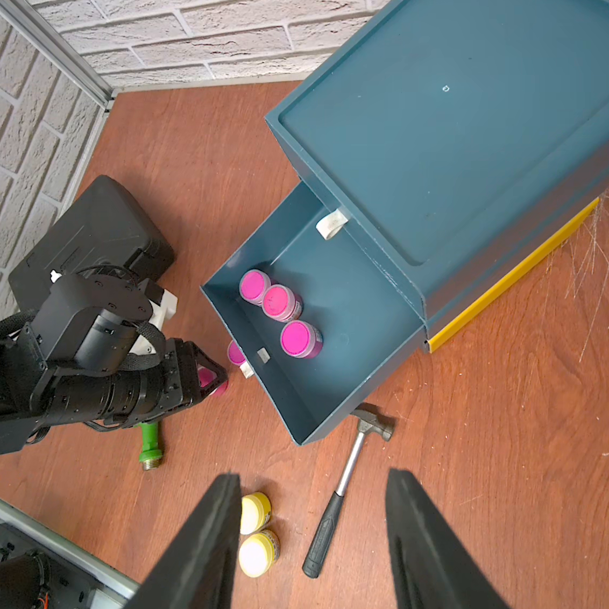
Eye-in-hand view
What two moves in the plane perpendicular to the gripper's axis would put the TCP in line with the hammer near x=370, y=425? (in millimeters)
58 mm right; 209 mm down

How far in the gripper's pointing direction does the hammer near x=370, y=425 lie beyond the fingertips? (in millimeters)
226 mm

